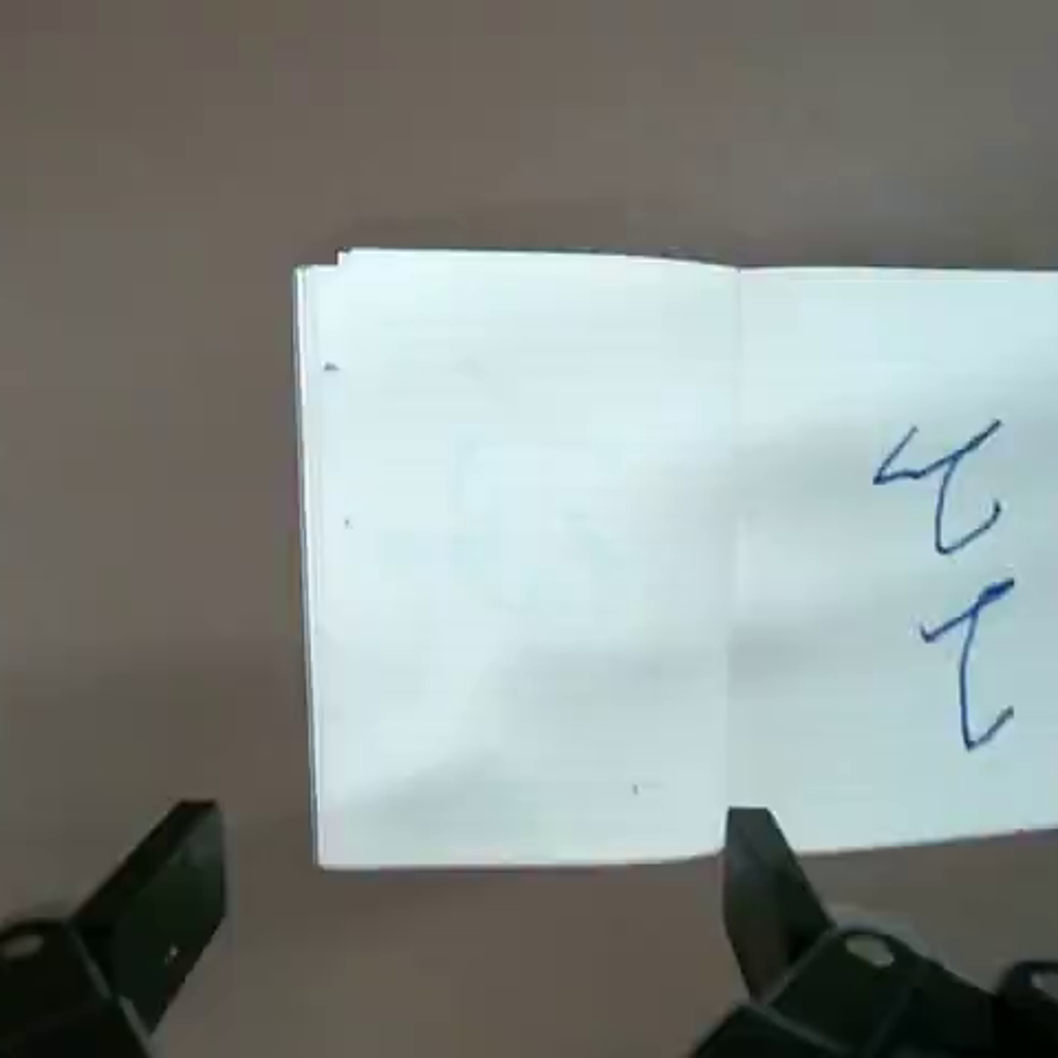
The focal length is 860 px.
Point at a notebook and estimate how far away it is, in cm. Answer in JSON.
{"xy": [679, 541], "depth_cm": 30.2}
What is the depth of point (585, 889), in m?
0.315
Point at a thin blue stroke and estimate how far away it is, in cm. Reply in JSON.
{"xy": [992, 594], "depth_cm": 31.5}
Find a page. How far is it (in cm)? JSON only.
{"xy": [909, 397], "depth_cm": 30.6}
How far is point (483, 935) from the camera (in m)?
0.315
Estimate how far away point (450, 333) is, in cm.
29.0
